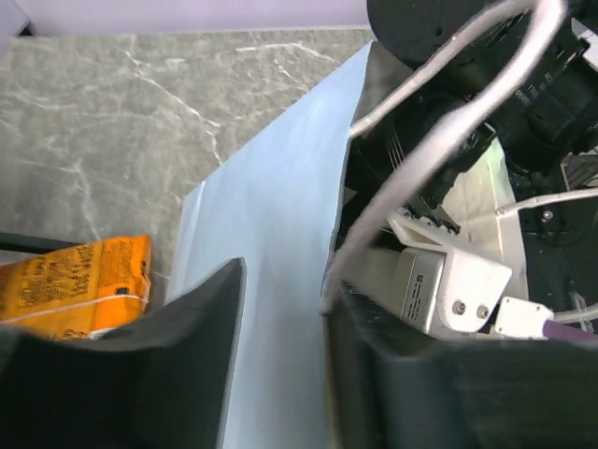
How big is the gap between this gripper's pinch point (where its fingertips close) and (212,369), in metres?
0.06

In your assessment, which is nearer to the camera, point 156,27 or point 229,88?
point 229,88

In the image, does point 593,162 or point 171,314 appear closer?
point 171,314

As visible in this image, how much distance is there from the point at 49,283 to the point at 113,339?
383mm

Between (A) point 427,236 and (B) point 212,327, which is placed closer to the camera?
(B) point 212,327

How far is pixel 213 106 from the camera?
1.711 ft

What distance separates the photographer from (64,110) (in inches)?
21.21

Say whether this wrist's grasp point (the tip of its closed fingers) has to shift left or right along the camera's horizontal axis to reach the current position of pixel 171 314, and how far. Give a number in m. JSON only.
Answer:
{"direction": "left", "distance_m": 0.025}

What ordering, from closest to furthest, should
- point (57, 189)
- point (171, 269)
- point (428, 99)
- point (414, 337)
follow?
point (414, 337), point (428, 99), point (171, 269), point (57, 189)

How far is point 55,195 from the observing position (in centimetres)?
48.3

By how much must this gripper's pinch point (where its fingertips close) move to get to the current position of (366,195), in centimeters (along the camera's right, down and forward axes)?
(4.3, -3.4, 4.9)

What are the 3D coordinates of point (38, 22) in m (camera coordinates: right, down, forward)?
(-0.452, -0.355, 0.632)

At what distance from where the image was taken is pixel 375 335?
7.7 centimetres

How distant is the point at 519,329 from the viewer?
162 mm

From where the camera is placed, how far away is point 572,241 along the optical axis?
403 millimetres

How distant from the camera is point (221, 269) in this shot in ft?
0.43

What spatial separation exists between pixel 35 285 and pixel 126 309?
0.11m

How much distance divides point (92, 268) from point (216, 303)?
345mm

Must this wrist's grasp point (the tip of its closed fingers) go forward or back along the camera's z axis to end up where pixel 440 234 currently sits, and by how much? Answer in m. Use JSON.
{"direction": "forward", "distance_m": 0.032}

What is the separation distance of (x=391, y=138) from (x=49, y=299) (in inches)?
14.59

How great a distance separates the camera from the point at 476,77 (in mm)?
141

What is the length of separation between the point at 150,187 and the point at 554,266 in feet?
1.61

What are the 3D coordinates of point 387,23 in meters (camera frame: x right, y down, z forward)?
(0.032, -0.073, 0.130)

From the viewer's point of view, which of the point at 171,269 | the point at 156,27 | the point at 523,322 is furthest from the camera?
the point at 156,27

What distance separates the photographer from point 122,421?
5.5 centimetres

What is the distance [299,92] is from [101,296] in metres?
0.36

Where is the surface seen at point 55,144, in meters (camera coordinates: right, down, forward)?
(-0.345, -0.117, 0.515)
